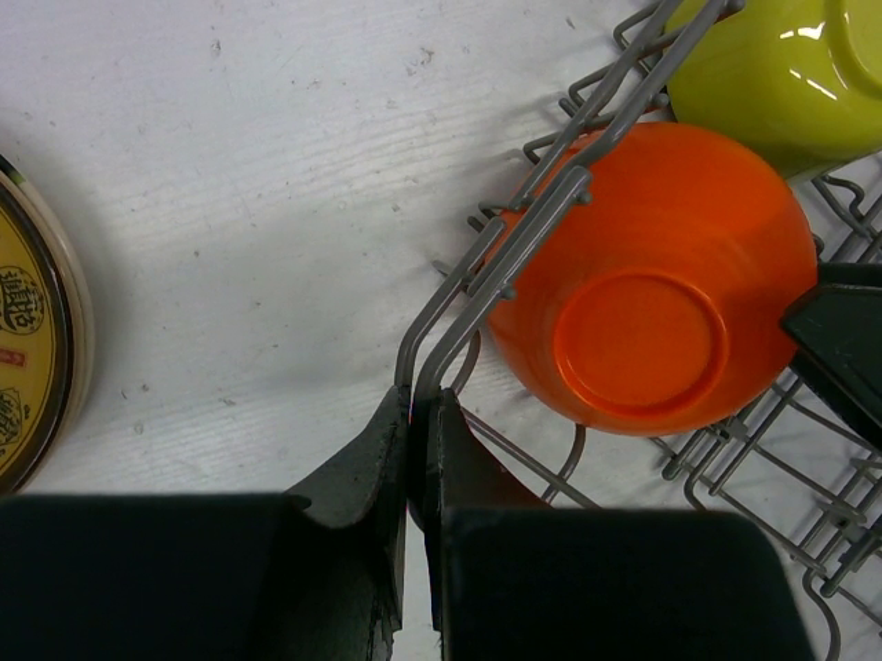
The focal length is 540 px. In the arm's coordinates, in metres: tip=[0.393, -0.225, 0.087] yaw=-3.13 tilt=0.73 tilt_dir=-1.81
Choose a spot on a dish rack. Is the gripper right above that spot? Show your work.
Dish rack: at (834, 543)
Spot straight below the gripper: (387, 368)
Gap right in the image ≈ 0.247 m
Gap up in the image ≈ -0.111 m
Image right, in the arm's axes = (cos(yaw), sin(yaw)) = (cos(-3.13), sin(-3.13)) = (-1.000, -0.012)
Image up, in the arm's axes = (-sin(yaw), cos(yaw)) = (0.012, -1.000)
Move = gap right × image right + gap up × image up = 0.247 × (-1.000, -0.012) + (-0.111) × (0.012, -1.000) = (-0.248, 0.108) m
New position = tip + move = (0.393, -0.225) + (-0.248, 0.108) = (0.145, -0.117) m
Distance to move = √((-0.248)² + 0.108²) = 0.270 m
Lined up (within 0.02 m)? 0.270 ≥ 0.02, so no
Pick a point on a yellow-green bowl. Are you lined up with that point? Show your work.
Yellow-green bowl: at (782, 76)
Spot straight below the gripper: (387, 368)
Gap right in the image ≈ 0.127 m
Gap up in the image ≈ 0.107 m
Image right, in the arm's axes = (cos(yaw), sin(yaw)) = (cos(-3.13), sin(-3.13)) = (-1.000, -0.012)
Image up, in the arm's axes = (-sin(yaw), cos(yaw)) = (0.012, -1.000)
Move = gap right × image right + gap up × image up = 0.127 × (-1.000, -0.012) + 0.107 × (0.012, -1.000) = (-0.126, -0.109) m
New position = tip + move = (0.393, -0.225) + (-0.126, -0.109) = (0.267, -0.334) m
Distance to move = √((-0.126)² + (-0.109)²) = 0.167 m
Lined up (within 0.02 m)? 0.167 ≥ 0.02, so no
